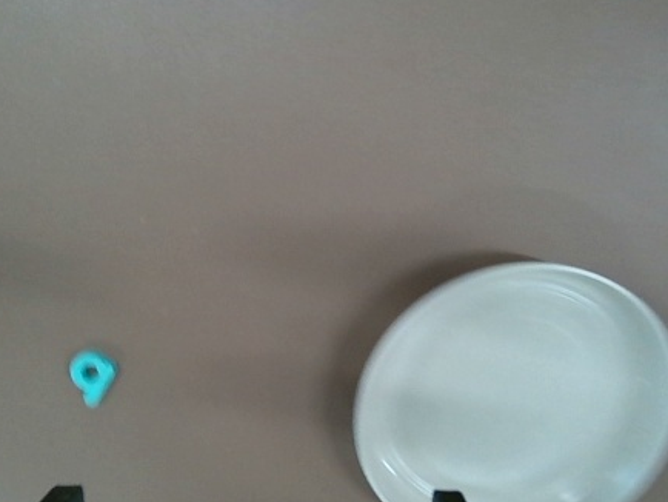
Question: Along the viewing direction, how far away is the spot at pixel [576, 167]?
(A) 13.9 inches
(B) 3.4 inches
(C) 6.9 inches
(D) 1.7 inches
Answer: (A)

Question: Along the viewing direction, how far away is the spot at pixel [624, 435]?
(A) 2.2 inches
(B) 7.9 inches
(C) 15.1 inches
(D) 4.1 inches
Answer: (C)

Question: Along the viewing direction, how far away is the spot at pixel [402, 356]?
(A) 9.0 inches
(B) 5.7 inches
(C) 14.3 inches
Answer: (C)

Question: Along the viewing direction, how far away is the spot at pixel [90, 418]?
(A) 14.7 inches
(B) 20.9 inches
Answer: (A)

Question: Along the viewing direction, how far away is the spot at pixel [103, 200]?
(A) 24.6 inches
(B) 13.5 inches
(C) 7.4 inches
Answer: (B)

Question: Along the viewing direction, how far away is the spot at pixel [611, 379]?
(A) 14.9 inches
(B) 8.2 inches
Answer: (A)

